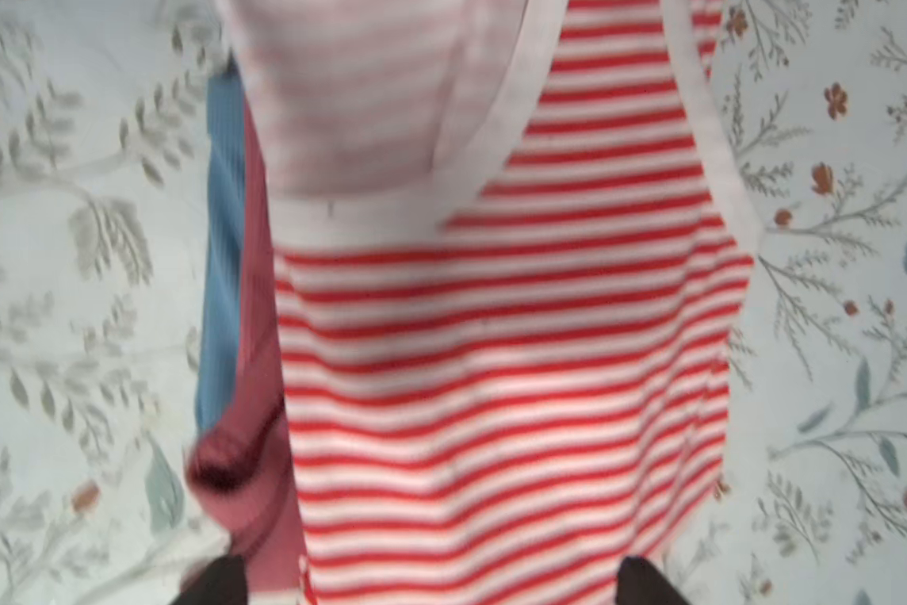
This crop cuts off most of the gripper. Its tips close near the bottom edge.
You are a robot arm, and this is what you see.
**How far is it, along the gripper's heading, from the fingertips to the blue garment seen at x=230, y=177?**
112 millimeters

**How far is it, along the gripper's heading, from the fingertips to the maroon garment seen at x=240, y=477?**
51 millimeters

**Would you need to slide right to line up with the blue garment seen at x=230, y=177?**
no

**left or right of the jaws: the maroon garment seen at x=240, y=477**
left

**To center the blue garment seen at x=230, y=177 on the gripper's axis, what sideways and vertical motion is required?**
left: 71 millimeters / up: 38 millimeters

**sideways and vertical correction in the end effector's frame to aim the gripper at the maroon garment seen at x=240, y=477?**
left: 58 millimeters / down: 27 millimeters

